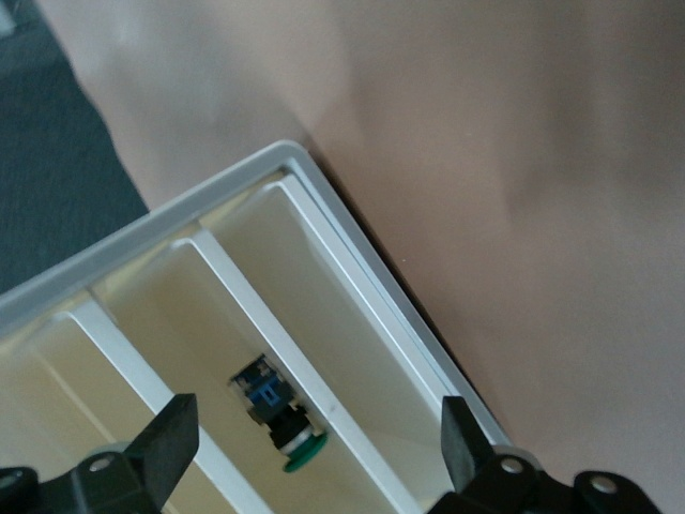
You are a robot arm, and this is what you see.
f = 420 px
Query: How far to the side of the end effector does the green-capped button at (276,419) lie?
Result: Left 0.035m.
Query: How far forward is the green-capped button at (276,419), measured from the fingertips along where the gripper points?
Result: 0.100m.
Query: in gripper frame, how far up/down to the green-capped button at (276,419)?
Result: Down 0.049m.
